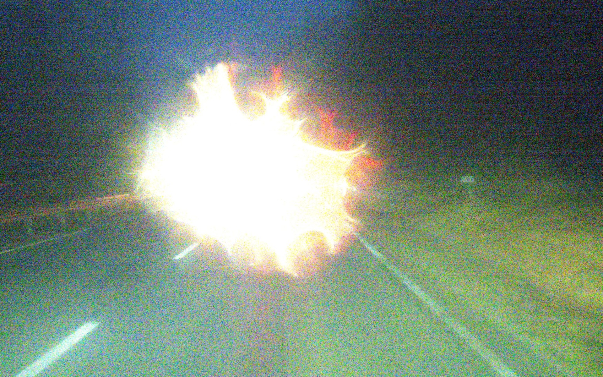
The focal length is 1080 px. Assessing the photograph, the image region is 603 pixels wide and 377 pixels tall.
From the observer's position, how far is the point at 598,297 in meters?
11.4

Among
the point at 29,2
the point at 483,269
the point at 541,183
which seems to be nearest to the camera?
the point at 483,269

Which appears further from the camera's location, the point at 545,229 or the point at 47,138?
the point at 47,138

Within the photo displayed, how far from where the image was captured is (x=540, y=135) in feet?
95.8

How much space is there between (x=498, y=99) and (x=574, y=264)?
83.0 ft

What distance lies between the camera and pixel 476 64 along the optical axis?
39.4 meters

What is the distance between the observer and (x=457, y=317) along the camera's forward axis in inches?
448

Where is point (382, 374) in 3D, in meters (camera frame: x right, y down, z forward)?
(0.65, 1.45, 8.32)

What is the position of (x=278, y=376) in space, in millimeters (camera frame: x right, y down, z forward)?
(-165, 1461, 8263)

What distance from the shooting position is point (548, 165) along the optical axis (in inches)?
1153

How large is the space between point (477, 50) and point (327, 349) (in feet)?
103

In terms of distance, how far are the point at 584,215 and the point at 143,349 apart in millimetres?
10776

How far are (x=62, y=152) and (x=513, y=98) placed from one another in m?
18.7

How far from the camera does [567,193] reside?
24.4m

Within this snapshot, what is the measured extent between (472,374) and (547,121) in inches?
864

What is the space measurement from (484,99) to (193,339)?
98.2 feet

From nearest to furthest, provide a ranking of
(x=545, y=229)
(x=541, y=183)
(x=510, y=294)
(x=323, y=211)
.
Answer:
(x=510, y=294) < (x=545, y=229) < (x=541, y=183) < (x=323, y=211)

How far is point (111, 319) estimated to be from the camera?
37.4 ft

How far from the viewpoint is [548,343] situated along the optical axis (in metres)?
8.90

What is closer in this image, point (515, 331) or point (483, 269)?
point (515, 331)

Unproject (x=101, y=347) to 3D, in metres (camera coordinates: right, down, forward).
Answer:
(-1.68, 1.37, 9.16)

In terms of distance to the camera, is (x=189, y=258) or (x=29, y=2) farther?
(x=29, y=2)

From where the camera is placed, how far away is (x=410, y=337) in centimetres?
1007
